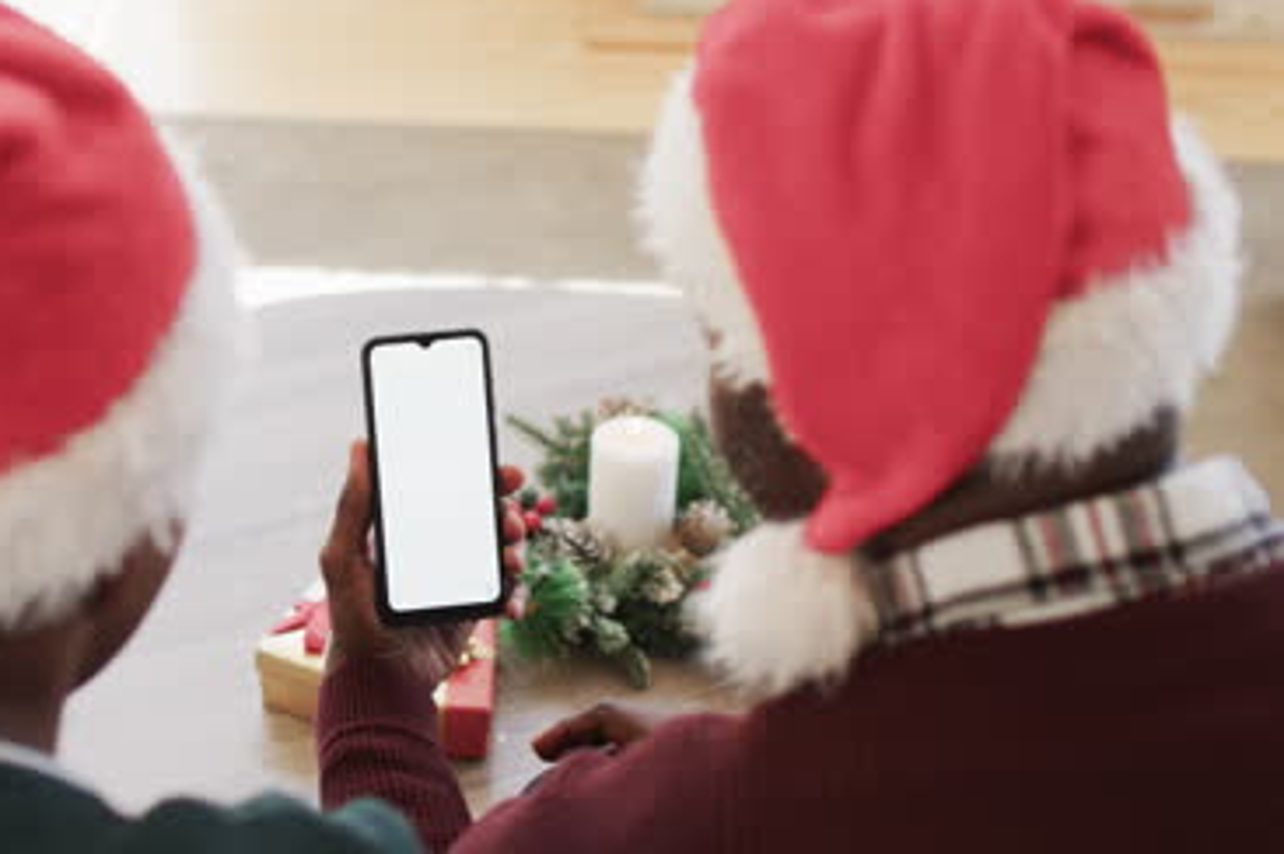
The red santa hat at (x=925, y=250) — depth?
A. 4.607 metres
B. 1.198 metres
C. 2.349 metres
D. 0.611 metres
B. 1.198 metres
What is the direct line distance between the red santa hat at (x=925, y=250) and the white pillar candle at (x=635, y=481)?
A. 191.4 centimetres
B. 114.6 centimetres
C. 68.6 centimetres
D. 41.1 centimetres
D. 41.1 centimetres
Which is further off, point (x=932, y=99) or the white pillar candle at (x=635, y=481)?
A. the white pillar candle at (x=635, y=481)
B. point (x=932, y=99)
A. the white pillar candle at (x=635, y=481)
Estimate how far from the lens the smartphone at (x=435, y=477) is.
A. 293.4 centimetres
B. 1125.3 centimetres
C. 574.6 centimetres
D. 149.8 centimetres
D. 149.8 centimetres
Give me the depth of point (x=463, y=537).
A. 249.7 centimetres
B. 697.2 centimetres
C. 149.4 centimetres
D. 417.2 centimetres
C. 149.4 centimetres
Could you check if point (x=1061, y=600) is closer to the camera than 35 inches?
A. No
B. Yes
A. No
